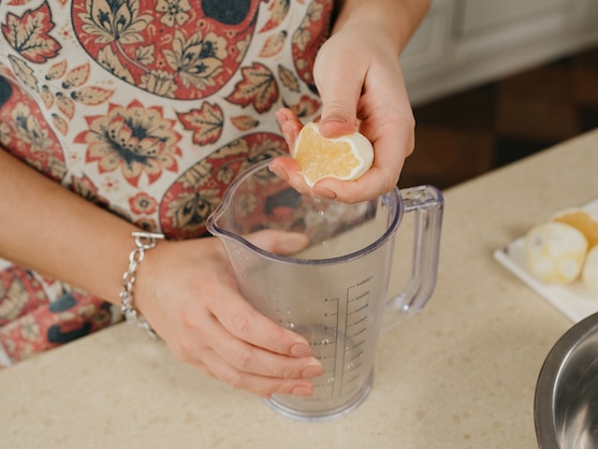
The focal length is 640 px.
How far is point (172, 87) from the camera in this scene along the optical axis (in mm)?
709

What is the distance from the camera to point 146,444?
607 mm

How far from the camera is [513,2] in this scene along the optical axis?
2434 millimetres

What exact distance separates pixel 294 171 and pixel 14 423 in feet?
1.23

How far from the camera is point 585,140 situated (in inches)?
36.8

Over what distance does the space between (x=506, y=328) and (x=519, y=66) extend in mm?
2183

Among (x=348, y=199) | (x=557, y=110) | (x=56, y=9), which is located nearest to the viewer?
(x=348, y=199)

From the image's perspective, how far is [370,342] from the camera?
0.62m

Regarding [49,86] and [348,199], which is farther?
[49,86]

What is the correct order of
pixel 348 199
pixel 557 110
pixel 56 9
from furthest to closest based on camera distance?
pixel 557 110
pixel 56 9
pixel 348 199

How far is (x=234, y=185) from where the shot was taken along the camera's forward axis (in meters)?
0.59

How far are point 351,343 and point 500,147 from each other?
1.83 metres

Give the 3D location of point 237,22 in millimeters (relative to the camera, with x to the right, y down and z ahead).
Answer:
(-67, -223, 708)

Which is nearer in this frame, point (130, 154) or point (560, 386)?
point (560, 386)

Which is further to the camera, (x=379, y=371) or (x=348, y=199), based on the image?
(x=379, y=371)

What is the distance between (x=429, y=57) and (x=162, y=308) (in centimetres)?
198

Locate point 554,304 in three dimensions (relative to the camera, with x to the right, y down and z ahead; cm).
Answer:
(28, 9, 71)

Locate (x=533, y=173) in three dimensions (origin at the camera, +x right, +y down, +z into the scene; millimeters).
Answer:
(322, -70, 884)

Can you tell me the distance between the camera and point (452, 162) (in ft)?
7.26

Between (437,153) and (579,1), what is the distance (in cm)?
95

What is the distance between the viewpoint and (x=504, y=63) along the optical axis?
8.50ft

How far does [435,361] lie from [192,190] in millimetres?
343

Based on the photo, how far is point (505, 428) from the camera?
0.61 m
